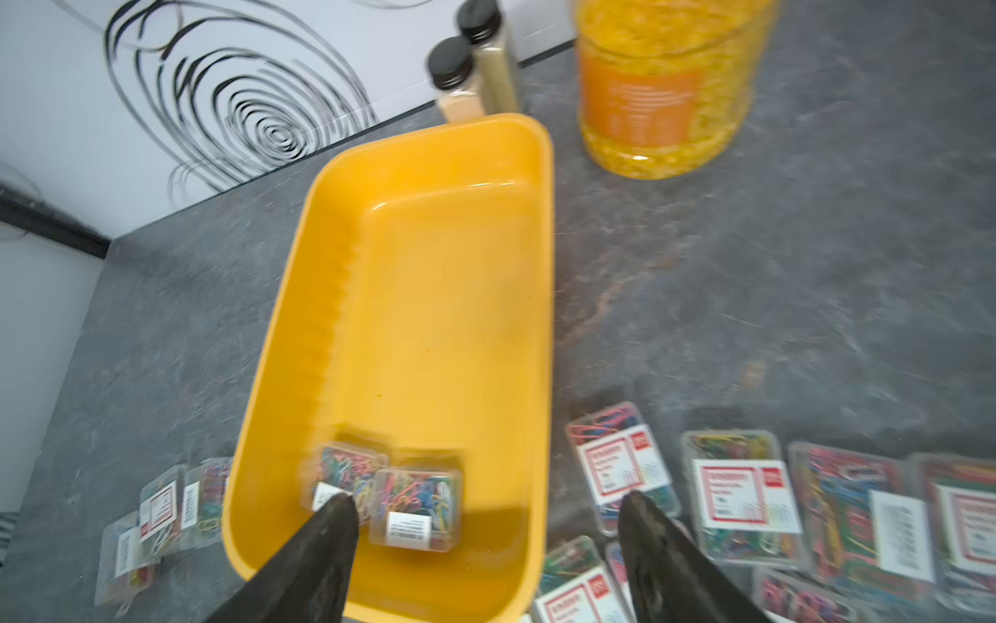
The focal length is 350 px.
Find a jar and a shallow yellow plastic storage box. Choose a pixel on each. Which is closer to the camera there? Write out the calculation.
Jar: at (451, 59), depth: about 29.6 cm
Shallow yellow plastic storage box: at (406, 351), depth: about 33.7 cm
Comparison: 29.6 < 33.7
Closer to the camera: jar
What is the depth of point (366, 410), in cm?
33.1
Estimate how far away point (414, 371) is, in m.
0.327
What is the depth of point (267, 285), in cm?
43.9
